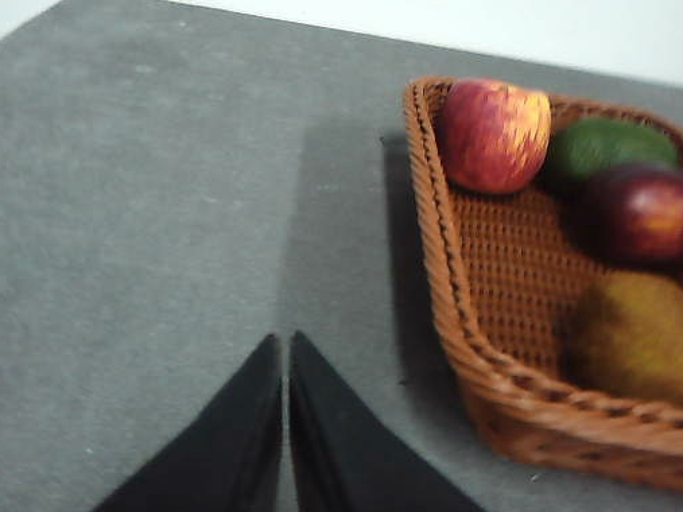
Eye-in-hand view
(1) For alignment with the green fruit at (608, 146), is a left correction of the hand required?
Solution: No
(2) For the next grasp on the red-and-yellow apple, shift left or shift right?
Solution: right
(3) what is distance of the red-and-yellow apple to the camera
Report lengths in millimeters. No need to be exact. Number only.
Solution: 368
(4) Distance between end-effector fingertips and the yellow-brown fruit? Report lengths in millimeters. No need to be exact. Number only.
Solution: 187
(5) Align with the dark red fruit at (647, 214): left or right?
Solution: right
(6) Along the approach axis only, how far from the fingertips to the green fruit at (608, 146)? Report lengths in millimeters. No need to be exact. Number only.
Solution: 264
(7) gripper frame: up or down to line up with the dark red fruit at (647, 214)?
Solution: down
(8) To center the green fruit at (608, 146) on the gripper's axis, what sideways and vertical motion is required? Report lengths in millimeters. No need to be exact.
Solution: right: 198, down: 29
